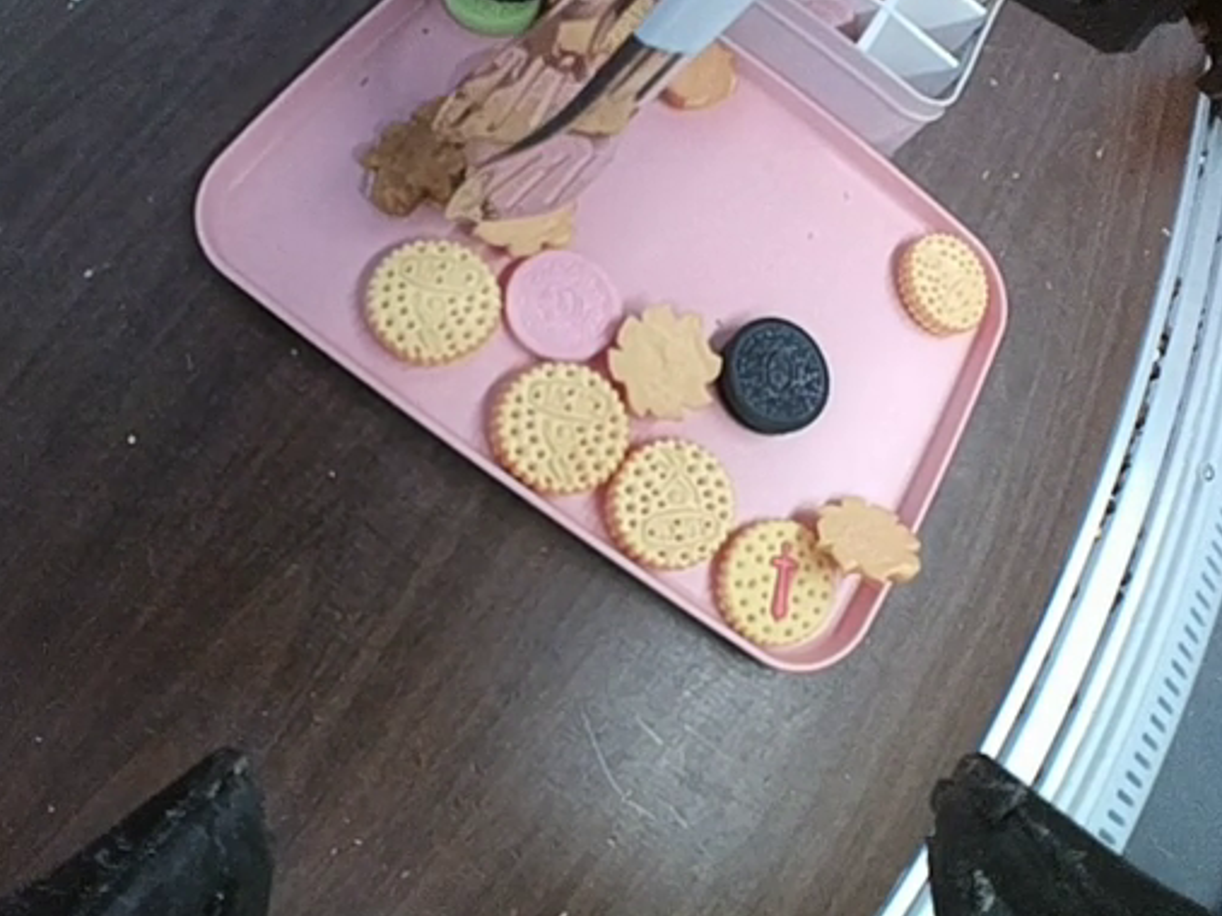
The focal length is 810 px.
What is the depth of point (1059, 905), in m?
0.061
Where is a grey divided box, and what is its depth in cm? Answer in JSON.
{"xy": [885, 51], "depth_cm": 33.4}
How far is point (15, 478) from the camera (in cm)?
24.5
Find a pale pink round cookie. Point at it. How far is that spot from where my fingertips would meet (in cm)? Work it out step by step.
Where the fingertips would meet: pixel (601, 812), depth ≈ 9.3 cm
Pale pink round cookie: pixel (562, 300), depth ≈ 30.1 cm
Ahead = object depth - fingertip depth = 30.1 - 9.3 = 20.8 cm
Right of the fingertips ≈ -1.2 cm
Down from the fingertips ≈ -8.7 cm
Distance = √(ahead² + right² + down²) = √(20.8² + (-1.2)² + (-8.7)²) = 22.6 cm
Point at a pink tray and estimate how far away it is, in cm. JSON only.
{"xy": [741, 210], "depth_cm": 33.4}
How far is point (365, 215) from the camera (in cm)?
29.5
